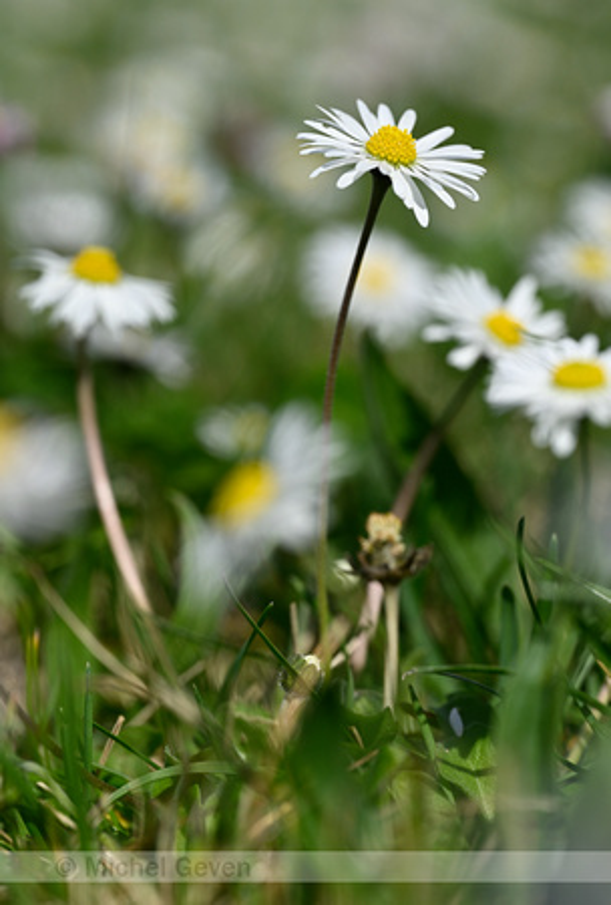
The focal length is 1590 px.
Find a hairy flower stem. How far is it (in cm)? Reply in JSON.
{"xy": [330, 405], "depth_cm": 19.3}
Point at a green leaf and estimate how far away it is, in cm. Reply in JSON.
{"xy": [471, 773], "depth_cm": 18.0}
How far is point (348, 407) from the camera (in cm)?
28.2
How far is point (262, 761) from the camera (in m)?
0.182
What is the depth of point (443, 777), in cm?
18.1
